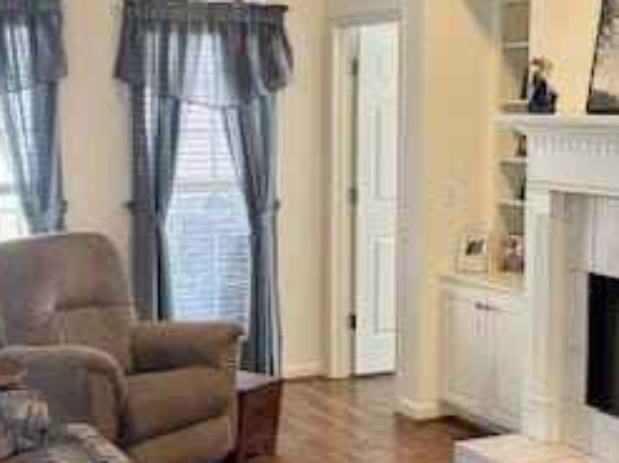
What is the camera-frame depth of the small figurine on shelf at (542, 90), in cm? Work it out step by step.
Edge pixels: (540, 58), (540, 114)
Physical size across the line of sight ≈ 24.0 cm
Size in the image = 114 - 58 = 56 px
Focal length ≈ 1170 px
Distance from the camera = focal length · physical size / size in the image = 1170 · 24.0 / 56 = 501.4 cm
